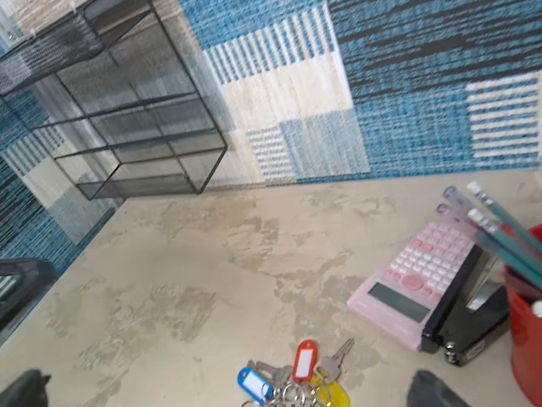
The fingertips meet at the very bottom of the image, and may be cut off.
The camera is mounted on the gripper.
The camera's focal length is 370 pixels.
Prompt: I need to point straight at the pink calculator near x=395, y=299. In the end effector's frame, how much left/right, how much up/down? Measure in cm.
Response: 17.8 cm to the right, then 18.3 cm down

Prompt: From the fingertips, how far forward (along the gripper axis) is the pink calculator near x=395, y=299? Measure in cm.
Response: 23.0 cm

